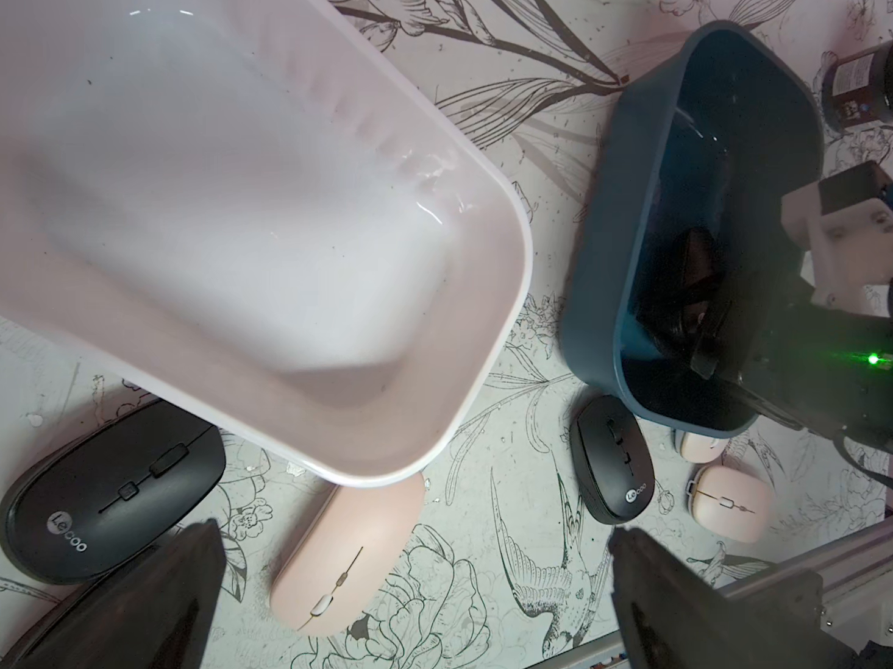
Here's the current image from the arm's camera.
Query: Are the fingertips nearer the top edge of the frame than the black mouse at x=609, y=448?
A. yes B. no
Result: B.
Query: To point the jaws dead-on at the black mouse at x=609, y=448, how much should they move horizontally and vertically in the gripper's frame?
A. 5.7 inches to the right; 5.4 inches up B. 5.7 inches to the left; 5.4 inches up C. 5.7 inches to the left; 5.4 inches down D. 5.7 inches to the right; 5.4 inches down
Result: D.
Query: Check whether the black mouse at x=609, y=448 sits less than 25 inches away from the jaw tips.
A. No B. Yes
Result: B.
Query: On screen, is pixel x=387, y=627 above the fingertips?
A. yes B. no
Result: B.
